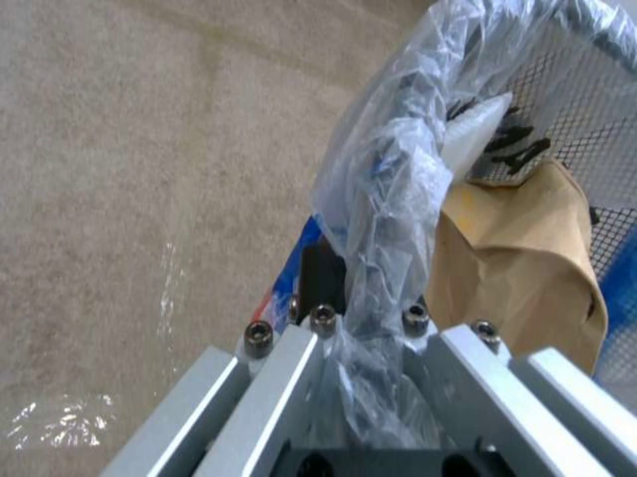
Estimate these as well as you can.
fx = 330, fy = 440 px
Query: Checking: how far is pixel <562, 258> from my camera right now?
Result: 12.9 cm.
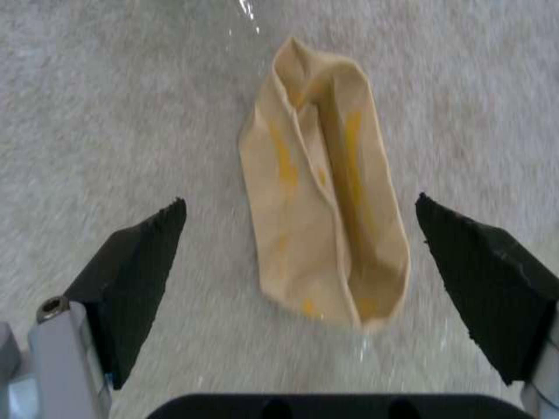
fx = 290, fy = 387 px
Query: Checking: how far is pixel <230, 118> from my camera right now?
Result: 27.3 cm.
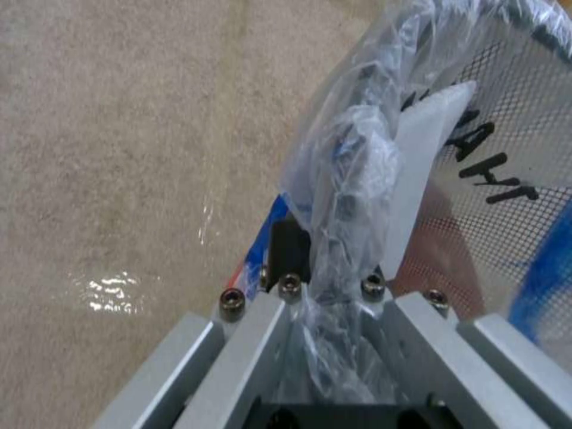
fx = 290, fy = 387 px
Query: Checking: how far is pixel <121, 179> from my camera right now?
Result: 42.6 cm.
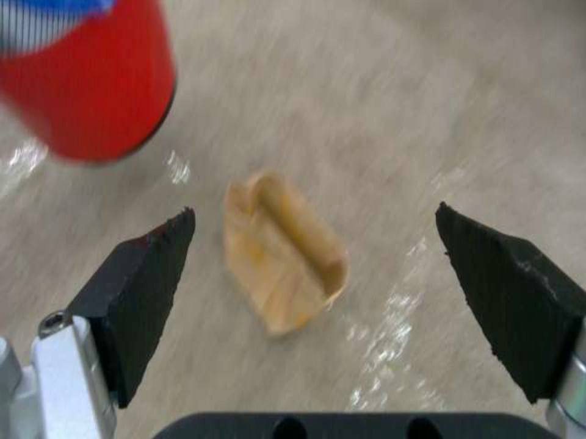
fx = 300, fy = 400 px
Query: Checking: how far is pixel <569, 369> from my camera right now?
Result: 6.8 cm.
